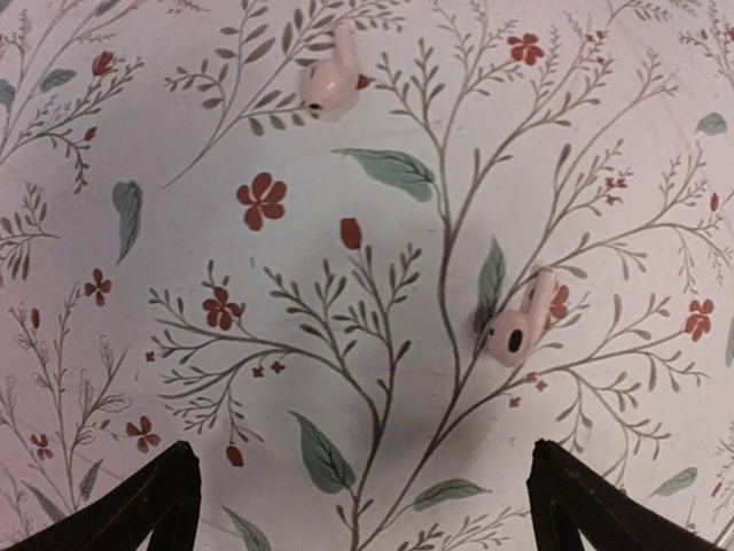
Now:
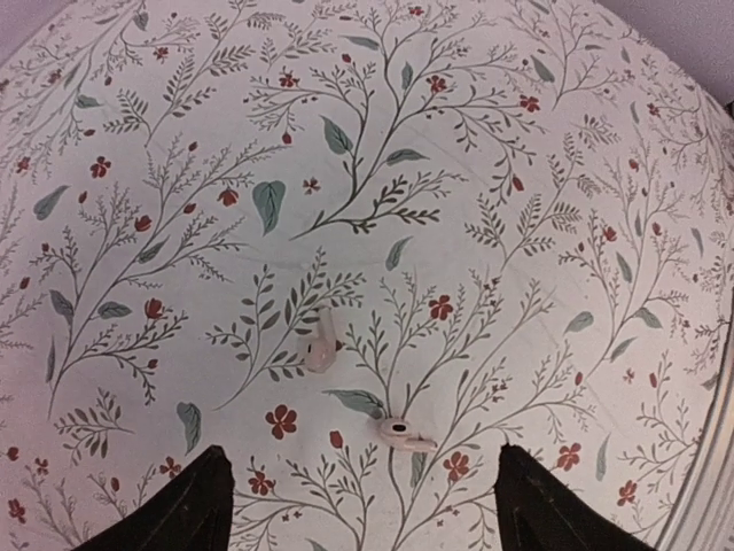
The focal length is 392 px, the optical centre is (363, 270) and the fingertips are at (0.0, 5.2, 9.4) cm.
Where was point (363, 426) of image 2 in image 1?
[399, 214]
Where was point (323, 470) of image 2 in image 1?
[326, 287]
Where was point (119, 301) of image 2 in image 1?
[65, 66]
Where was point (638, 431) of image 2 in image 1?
out of view
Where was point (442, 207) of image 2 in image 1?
out of view
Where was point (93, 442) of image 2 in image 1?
[15, 260]
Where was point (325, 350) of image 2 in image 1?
[338, 74]
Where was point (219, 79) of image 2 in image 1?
out of view
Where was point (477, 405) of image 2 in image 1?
[584, 204]
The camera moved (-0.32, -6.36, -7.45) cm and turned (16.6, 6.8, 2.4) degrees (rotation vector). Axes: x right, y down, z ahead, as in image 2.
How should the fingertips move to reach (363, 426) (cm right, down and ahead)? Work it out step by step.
In image 1: (399, 214)
Lens distortion: too large to triangulate
Estimated depth: about 19.0 cm
Right of the camera: about 0.0 cm
Down from the camera: about 8.0 cm
Offset = (right, down, depth) - fingertips = (0.0, 8.0, 19.0) - (0.0, 5.2, 9.4) = (0.0, 2.8, 9.6) cm
Between the fingers? no
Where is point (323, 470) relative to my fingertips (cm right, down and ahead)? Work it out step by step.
In image 1: (326, 287)
Lens distortion: too large to triangulate
Estimated depth: about 18.2 cm
Right of the camera: about -2.0 cm
Down from the camera: about 10.2 cm
Offset = (right, down, depth) - fingertips = (-2.0, 10.2, 18.2) - (0.0, 5.2, 9.4) = (-2.0, 5.0, 8.8) cm
Between the fingers? no
